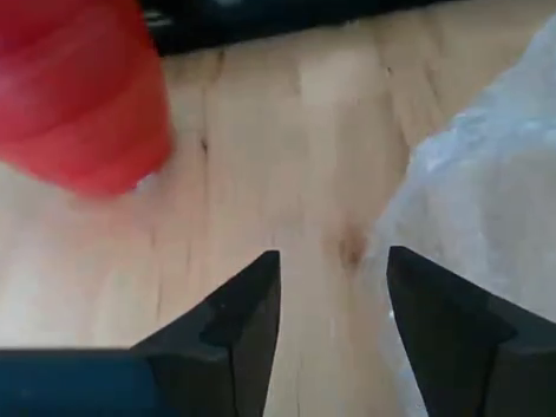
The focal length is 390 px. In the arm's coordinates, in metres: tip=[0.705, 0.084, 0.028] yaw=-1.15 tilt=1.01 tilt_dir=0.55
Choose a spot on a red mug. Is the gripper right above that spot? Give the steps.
Red mug: at (48, 92)
Where the gripper would land: (349, 318)
Offset right in the image ≈ -0.096 m
Offset up in the image ≈ 0.062 m
Image right, in the arm's axes = (cos(yaw), sin(yaw)) = (cos(-1.15), sin(-1.15)) = (0.408, -0.913)
Image up, in the arm's axes = (-sin(yaw), cos(yaw)) = (0.913, 0.408)
Move = offset right × image right + offset up × image up = -0.096 × (0.408, -0.913) + 0.062 × (0.913, 0.408) = (0.017, 0.113) m
Goal = tip + move = (0.705, 0.084) + (0.017, 0.113) = (0.722, 0.197) m
Distance to move = √(0.017² + 0.113²) = 0.114 m
Lined up (within 0.02 m)? 0.114 ≥ 0.02, so no
